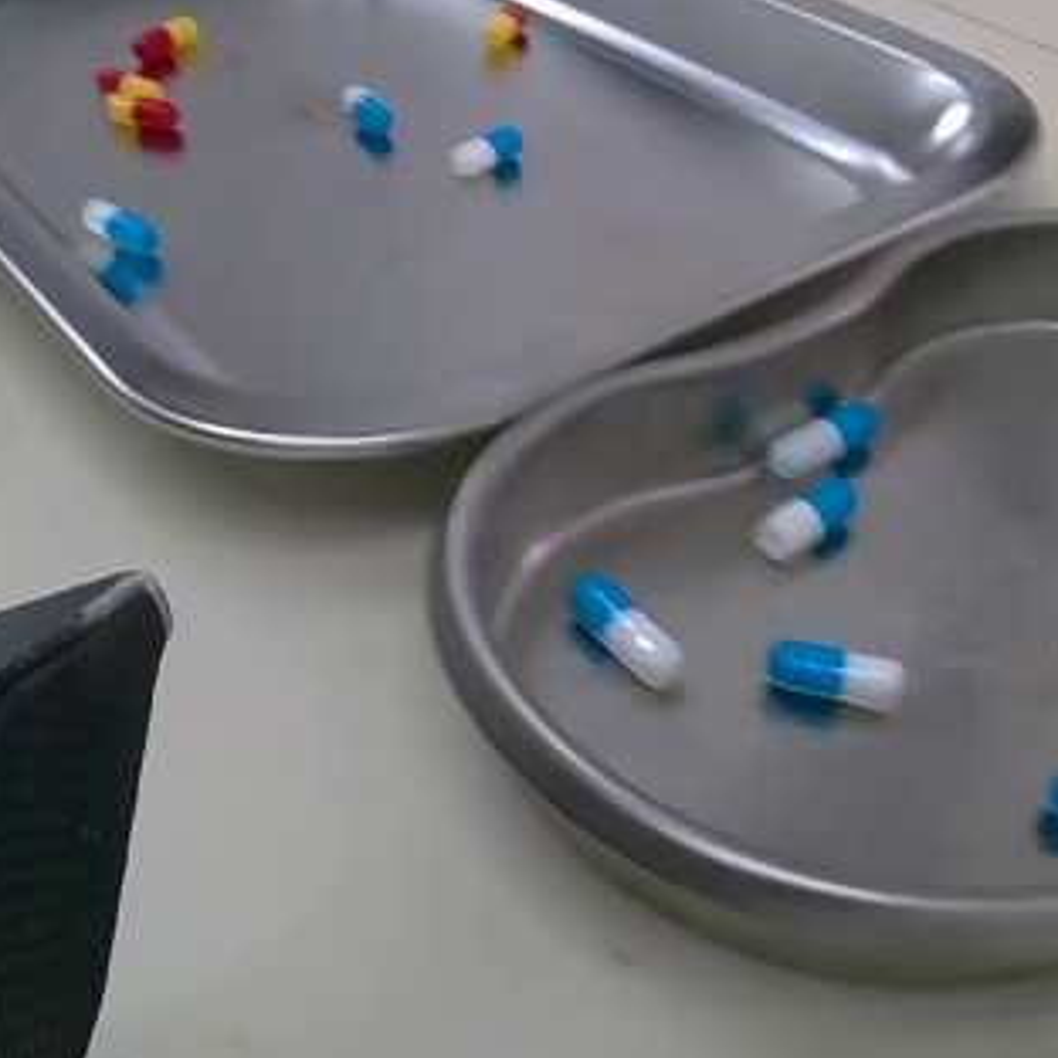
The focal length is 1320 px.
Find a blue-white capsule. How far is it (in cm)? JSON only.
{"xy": [818, 669], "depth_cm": 18.7}
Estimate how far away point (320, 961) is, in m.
0.160
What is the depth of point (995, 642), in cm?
19.8
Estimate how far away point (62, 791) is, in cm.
7.9
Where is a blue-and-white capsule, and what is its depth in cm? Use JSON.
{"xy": [601, 608], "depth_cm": 19.3}
